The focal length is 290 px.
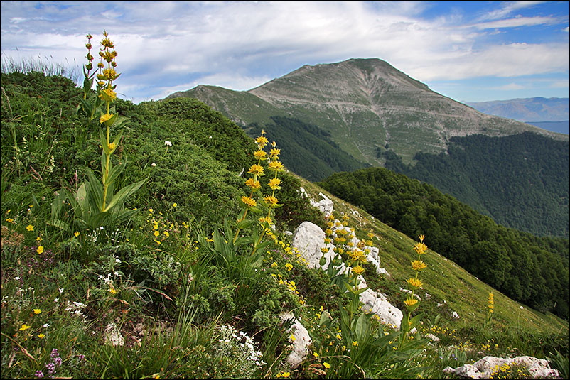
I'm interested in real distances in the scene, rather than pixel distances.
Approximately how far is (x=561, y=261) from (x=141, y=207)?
108459 millimetres

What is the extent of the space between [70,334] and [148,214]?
7.91ft

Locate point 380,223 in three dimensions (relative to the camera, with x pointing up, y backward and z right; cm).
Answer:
(-402, -3444, 1152)

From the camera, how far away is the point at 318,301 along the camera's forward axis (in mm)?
4984

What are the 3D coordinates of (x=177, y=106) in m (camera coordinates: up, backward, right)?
(3.63, -12.48, -4.70)

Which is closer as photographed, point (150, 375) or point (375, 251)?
point (150, 375)

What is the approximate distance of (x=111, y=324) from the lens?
271cm

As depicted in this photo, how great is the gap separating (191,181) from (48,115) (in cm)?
340

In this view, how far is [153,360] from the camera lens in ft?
7.75

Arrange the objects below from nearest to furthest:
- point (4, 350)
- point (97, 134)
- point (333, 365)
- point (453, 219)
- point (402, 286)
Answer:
point (4, 350)
point (333, 365)
point (97, 134)
point (402, 286)
point (453, 219)

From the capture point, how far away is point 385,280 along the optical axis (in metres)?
12.0

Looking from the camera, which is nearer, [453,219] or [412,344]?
[412,344]

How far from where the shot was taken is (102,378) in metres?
2.08

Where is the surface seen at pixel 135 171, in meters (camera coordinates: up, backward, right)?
(0.36, -5.60, -2.93)

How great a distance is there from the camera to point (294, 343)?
321cm

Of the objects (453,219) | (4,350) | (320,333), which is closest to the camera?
(4,350)

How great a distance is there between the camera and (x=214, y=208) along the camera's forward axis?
5.86m

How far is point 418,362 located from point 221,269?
2771 millimetres

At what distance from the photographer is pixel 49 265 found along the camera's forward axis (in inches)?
117

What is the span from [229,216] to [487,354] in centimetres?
653

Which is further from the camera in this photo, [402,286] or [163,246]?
[402,286]

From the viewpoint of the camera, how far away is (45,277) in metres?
2.74

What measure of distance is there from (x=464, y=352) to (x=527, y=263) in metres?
77.7
